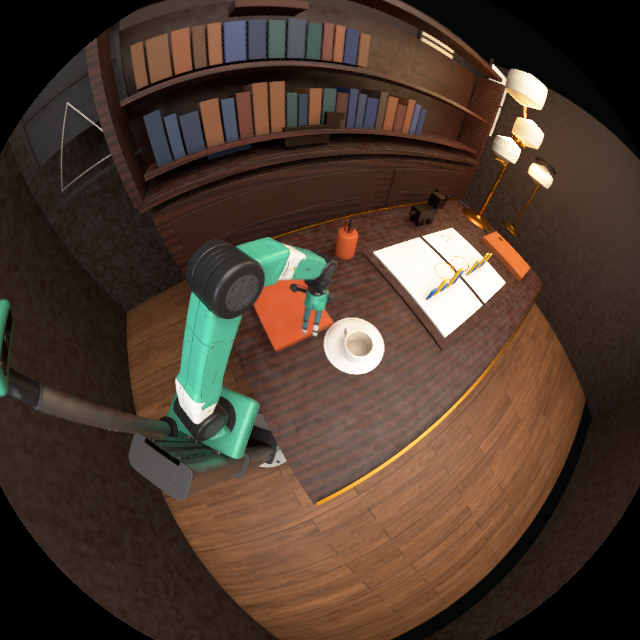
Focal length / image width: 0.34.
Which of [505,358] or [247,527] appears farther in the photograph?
[505,358]

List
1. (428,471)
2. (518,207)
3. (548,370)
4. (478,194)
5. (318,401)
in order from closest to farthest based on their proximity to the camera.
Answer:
(318,401) → (428,471) → (548,370) → (518,207) → (478,194)

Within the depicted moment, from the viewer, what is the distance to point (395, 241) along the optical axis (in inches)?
48.57

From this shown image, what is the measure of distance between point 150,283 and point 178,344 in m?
0.769

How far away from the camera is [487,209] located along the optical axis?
234.1cm

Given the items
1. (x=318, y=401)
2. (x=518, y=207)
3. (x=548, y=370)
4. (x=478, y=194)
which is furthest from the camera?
(x=478, y=194)

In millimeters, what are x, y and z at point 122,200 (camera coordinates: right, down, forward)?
(-1512, -915, 984)

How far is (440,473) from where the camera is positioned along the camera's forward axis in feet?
3.982

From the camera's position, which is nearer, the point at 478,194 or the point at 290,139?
the point at 290,139

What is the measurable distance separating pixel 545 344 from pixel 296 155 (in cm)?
356.1

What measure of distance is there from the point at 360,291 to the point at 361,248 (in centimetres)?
32.1

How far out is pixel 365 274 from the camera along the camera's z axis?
1.098 meters

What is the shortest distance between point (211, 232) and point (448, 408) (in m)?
1.404

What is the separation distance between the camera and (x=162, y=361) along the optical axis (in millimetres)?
1550

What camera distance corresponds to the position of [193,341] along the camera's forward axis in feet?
1.060

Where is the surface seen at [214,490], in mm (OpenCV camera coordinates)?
(-763, 1234, 1098)

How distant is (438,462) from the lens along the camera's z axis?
1.262 m

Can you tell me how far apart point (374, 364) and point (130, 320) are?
2.433m

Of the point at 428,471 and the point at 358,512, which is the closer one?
the point at 358,512

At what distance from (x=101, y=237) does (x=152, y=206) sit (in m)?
1.152

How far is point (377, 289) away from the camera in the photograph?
105.3 centimetres

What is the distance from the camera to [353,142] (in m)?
1.032

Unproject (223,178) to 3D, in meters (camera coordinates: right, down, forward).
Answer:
(-0.483, -0.708, 0.852)
